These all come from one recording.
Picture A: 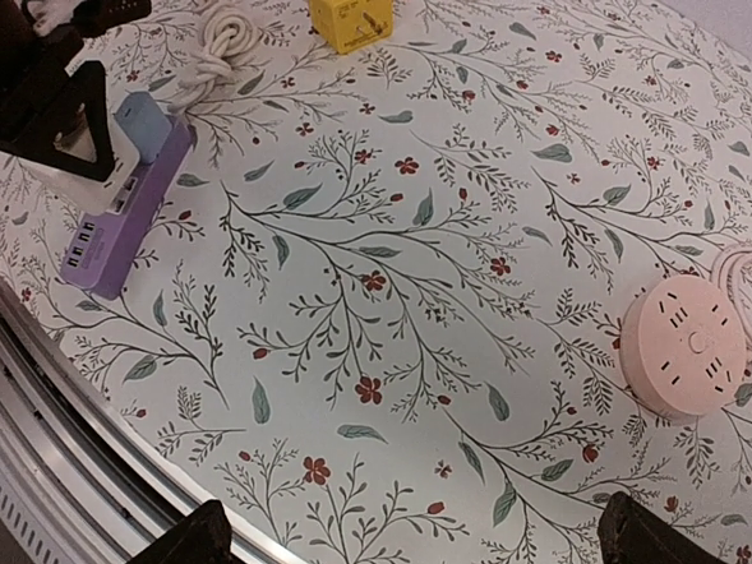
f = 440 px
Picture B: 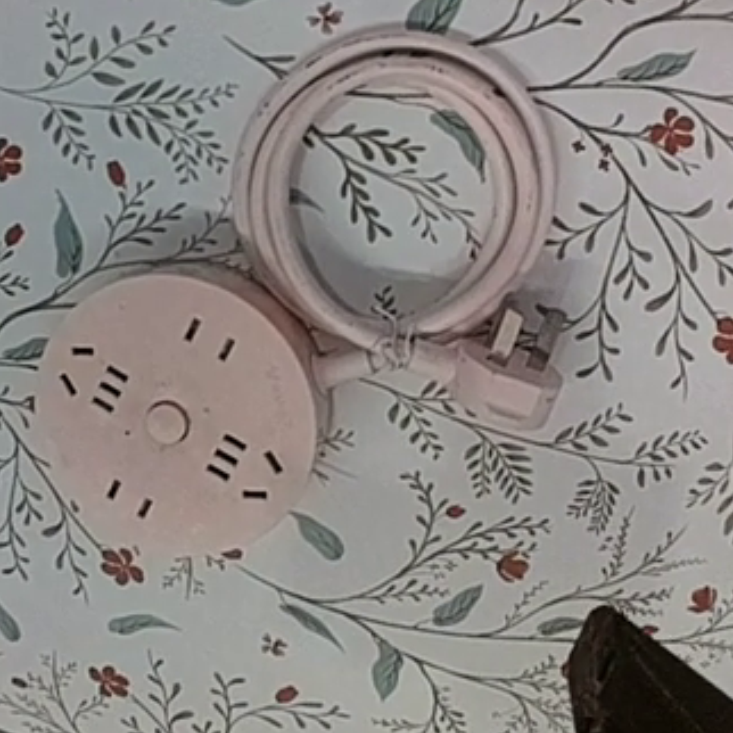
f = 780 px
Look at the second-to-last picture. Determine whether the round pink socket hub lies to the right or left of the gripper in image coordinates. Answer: right
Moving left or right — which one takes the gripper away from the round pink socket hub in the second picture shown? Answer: right
